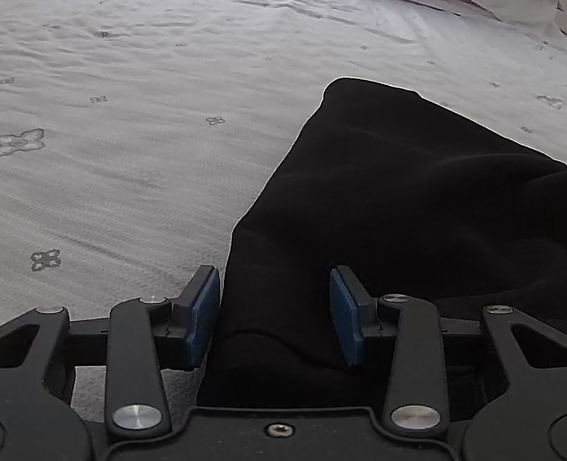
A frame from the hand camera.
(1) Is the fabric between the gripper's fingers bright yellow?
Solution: No, it is black.
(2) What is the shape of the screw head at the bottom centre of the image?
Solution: It is round.
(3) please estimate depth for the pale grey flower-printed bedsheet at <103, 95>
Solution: ~305 mm.
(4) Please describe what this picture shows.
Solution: A gripper with two blue-padded fingers is positioned over a piece of black fabric lying on a pale sheet with a sparse printed pattern.
